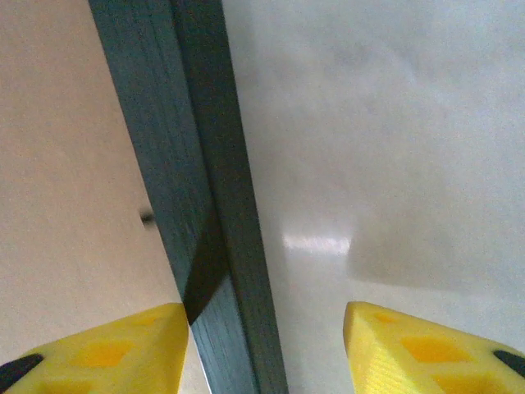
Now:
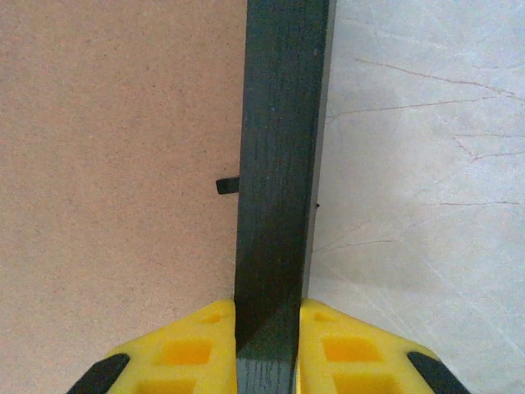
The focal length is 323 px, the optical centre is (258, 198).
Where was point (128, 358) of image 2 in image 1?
on the gripper
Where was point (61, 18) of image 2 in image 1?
out of view
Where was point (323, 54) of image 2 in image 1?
moved
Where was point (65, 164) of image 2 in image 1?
out of view
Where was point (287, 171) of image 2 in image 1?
moved
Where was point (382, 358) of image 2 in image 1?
on the gripper
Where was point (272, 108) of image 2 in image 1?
moved
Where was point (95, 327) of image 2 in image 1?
[29, 93]
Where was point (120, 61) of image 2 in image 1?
out of view
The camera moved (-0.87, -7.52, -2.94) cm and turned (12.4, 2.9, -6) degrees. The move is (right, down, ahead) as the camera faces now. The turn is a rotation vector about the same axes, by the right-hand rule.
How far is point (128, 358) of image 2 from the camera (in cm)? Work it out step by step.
In image 1: it moves with the camera, so can't triangulate
Depth ≈ 6.3 cm
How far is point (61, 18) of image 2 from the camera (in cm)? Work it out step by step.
In image 1: out of view, so can't triangulate
Depth ≈ 11.3 cm
